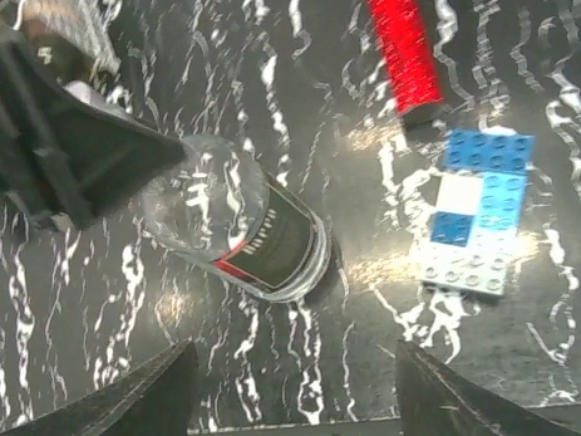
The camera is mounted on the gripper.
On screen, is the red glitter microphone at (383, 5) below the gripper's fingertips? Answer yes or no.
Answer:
No
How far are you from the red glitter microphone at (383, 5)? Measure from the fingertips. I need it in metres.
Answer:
0.405
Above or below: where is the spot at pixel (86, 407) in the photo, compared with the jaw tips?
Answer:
Below
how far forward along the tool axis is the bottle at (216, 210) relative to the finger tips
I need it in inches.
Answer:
6.2
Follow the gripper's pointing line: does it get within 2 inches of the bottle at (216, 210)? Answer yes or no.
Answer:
No
